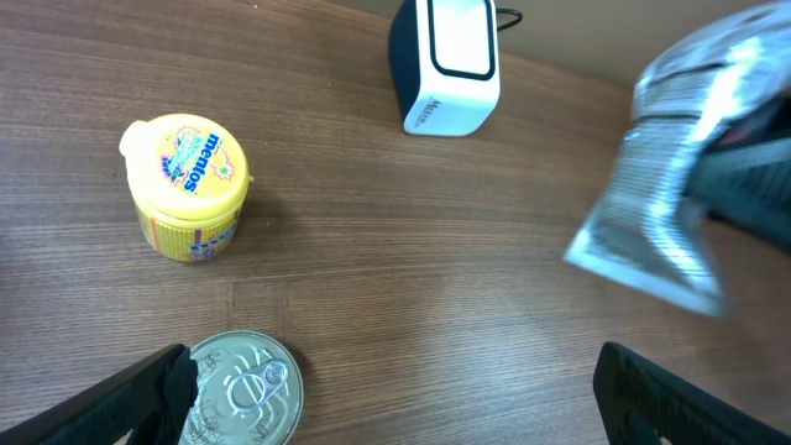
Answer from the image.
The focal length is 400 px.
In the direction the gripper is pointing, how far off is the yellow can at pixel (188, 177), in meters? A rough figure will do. 0.11 metres.
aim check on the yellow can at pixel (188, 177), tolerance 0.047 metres No.
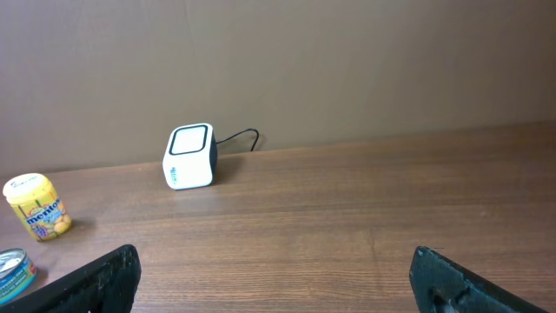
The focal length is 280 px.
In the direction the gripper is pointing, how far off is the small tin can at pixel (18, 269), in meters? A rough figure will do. 0.19 metres.
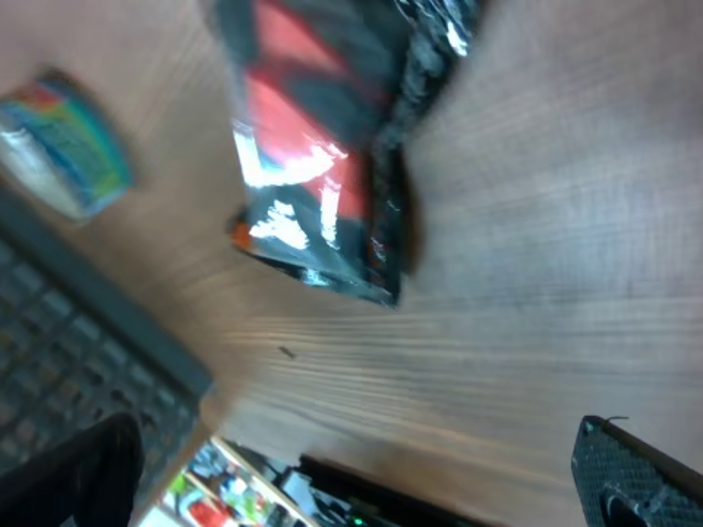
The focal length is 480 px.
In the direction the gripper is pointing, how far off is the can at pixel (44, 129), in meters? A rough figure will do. 0.16 metres.
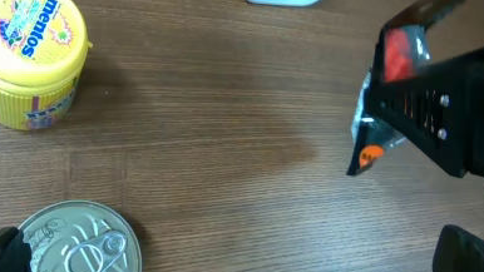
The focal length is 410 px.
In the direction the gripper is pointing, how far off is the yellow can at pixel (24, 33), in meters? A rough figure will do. 0.11 metres.
